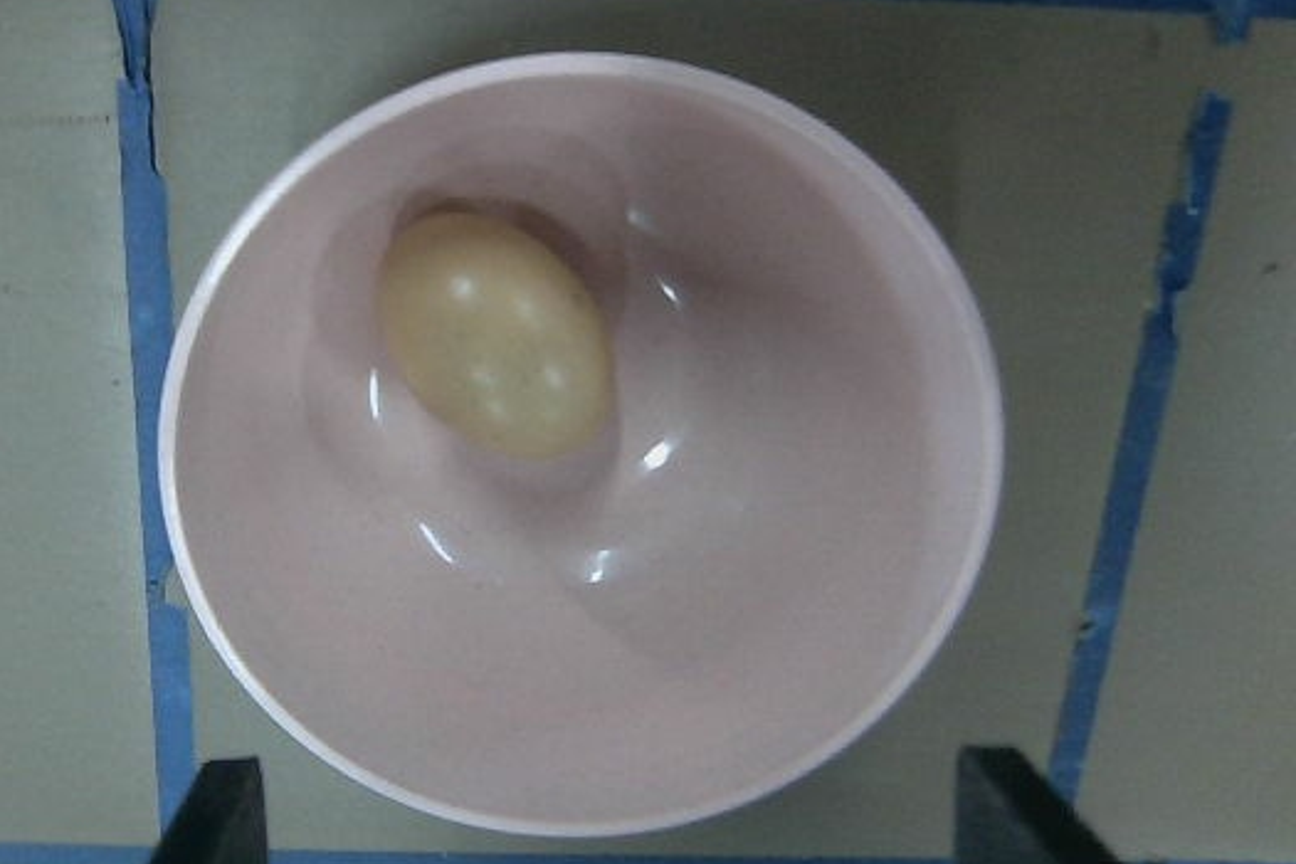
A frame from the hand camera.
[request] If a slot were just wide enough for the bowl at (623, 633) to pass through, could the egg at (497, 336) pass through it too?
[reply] Yes
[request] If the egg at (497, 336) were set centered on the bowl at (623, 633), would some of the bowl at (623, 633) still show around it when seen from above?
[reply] Yes
